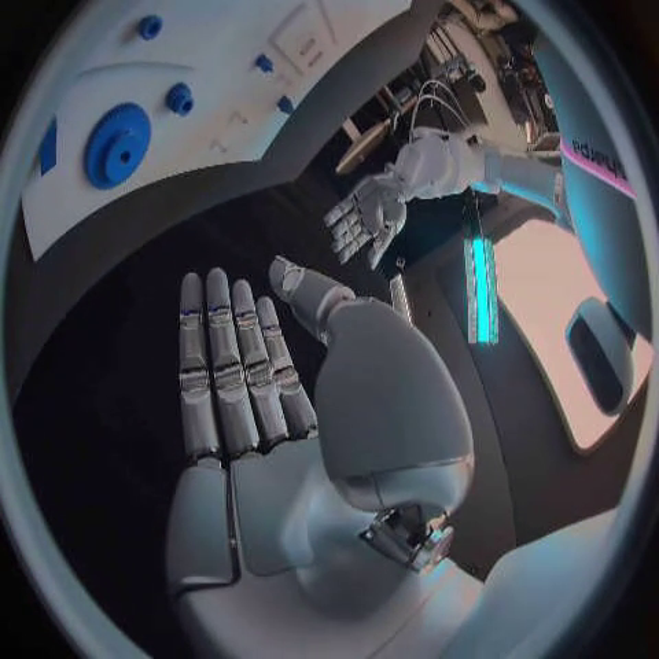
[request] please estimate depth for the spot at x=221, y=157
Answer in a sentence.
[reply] The spot at x=221, y=157 sits 20.5 centimeters from the camera.
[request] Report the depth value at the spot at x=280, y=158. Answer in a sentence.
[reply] In camera coordinates, the spot at x=280, y=158 has a depth of 39.4 centimeters.
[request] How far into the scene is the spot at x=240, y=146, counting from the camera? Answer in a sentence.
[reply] The spot at x=240, y=146 has a depth from the camera of 22.1 centimeters.
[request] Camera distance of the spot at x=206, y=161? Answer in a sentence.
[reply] From where the picture was taken, the spot at x=206, y=161 is about 18.3 centimeters away.
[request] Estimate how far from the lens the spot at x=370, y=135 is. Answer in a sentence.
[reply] The depth of the spot at x=370, y=135 is 116.4 centimeters.
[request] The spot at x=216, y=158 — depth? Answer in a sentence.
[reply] The spot at x=216, y=158 sits 19.6 centimeters from the camera.
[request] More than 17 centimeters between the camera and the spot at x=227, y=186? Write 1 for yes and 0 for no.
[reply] 1
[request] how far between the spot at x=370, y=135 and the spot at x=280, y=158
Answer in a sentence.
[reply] A string stretched from the spot at x=370, y=135 to the spot at x=280, y=158 would measure 129.0 centimeters.
